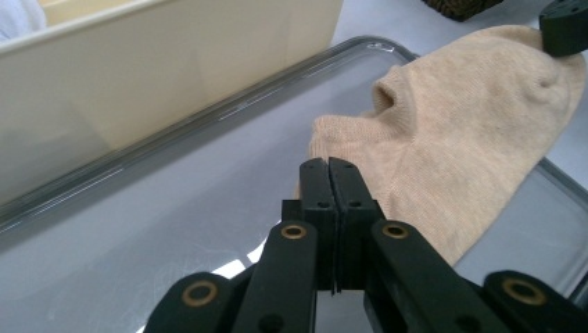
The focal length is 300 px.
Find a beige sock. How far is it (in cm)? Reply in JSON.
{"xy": [476, 104], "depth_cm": 13.7}
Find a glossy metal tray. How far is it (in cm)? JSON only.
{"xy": [164, 212], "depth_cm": 15.1}
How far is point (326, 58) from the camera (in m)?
0.21
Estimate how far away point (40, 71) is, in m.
0.11
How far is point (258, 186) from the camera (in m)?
0.16
